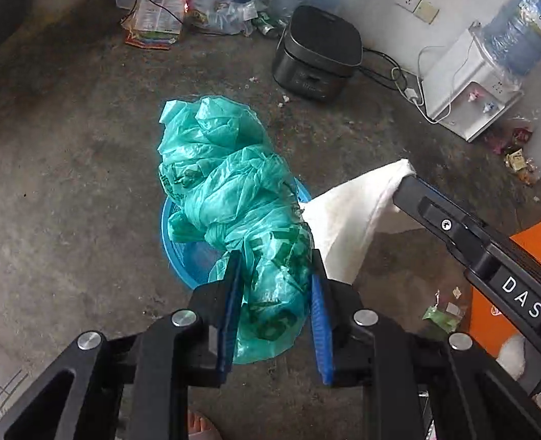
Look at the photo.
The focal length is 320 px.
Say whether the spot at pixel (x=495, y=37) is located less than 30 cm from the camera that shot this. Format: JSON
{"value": false}
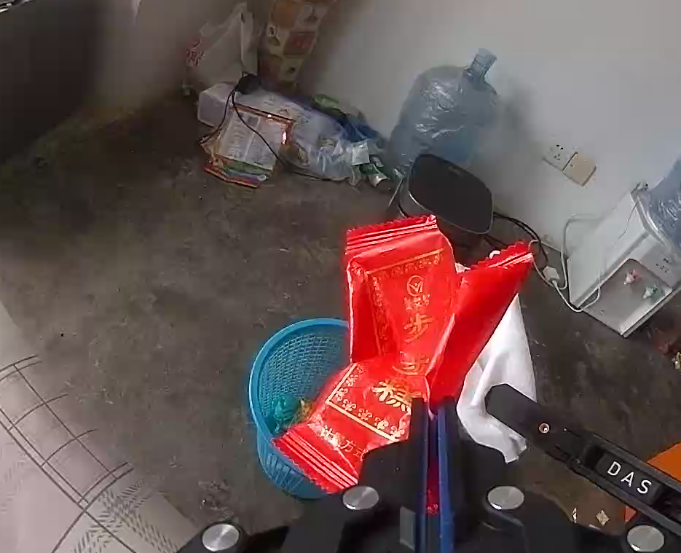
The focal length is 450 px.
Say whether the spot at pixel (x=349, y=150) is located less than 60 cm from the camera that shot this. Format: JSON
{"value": false}
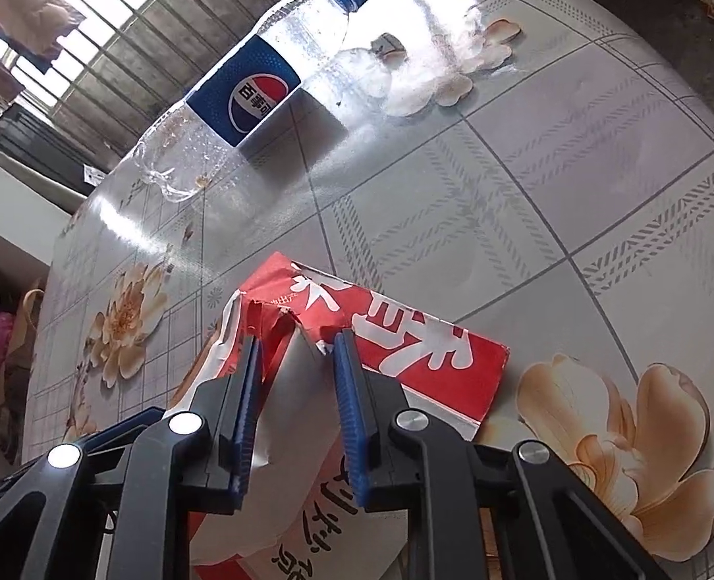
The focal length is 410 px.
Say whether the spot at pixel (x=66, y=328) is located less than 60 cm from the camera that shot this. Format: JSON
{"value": true}
